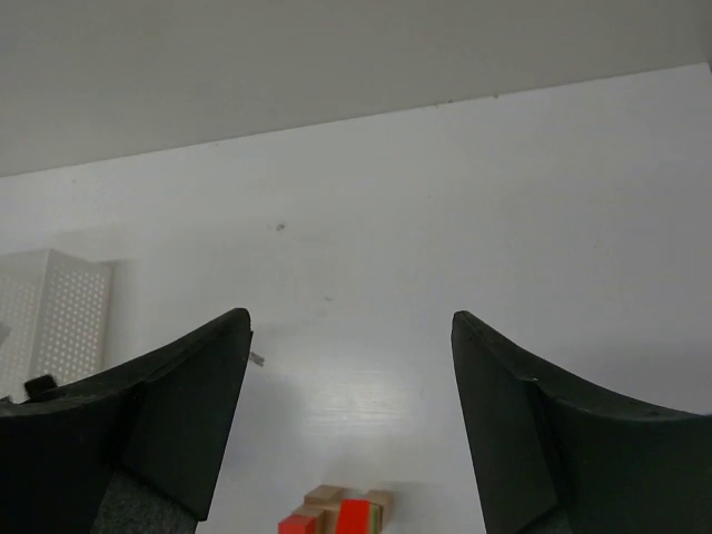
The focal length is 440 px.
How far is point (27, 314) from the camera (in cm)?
57.3
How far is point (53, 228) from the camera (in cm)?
65.3
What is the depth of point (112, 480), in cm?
7.1
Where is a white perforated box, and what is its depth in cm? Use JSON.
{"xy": [52, 292], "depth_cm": 51.5}
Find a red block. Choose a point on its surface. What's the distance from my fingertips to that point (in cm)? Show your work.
Where the fingertips would meet: at (348, 319), depth ≈ 14.9 cm
Red block: at (354, 512), depth ≈ 36.7 cm
Forward = object depth − fingertip depth = 36.7 − 14.9 = 21.8 cm
Right of the fingertips ≈ -0.4 cm
Down from the fingertips ≈ 19.1 cm
Total distance = √(forward² + right² + down²) = √(21.8² + (-0.4)² + 19.1²) = 29.0 cm
